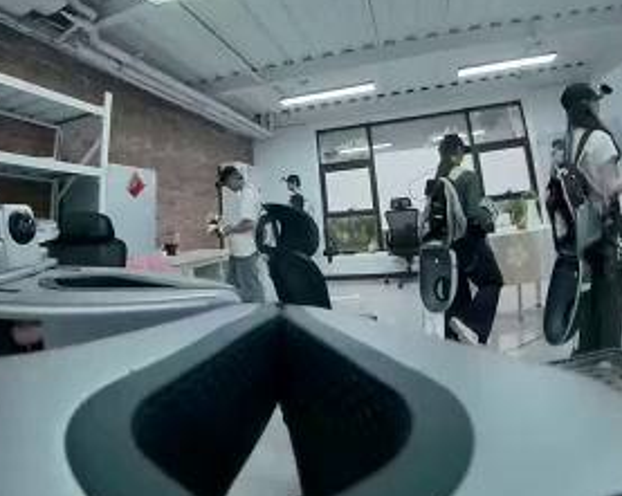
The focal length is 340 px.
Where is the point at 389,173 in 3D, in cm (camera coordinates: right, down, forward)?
(98.3, -87.9, 410.8)

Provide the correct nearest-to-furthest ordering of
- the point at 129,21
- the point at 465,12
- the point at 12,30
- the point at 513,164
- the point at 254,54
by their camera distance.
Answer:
1. the point at 12,30
2. the point at 129,21
3. the point at 465,12
4. the point at 254,54
5. the point at 513,164

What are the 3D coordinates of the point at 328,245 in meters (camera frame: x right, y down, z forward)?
(0.226, -0.023, 4.394)

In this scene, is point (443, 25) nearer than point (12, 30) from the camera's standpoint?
No

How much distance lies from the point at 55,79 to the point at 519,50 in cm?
448.3

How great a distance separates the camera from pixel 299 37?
261.8 cm

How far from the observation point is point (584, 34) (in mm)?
2596

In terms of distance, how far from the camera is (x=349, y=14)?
230.9cm

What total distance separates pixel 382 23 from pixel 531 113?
103.58 inches

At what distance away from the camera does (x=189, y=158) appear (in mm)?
3477

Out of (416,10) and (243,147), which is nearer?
(416,10)

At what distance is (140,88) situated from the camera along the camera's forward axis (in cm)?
268.5

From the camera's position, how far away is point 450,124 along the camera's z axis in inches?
153.95

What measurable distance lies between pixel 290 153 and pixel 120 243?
2.819 m

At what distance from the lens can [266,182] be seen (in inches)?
170.37

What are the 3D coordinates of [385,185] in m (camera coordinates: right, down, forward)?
(0.924, -0.745, 4.141)

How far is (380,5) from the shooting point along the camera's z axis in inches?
86.53

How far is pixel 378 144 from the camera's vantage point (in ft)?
13.378

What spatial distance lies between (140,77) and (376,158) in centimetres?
287.8

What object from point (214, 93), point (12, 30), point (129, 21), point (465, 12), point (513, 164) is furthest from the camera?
point (513, 164)

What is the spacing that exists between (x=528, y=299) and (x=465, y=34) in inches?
97.32

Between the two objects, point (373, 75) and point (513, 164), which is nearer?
point (373, 75)

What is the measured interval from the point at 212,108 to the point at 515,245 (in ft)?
10.235
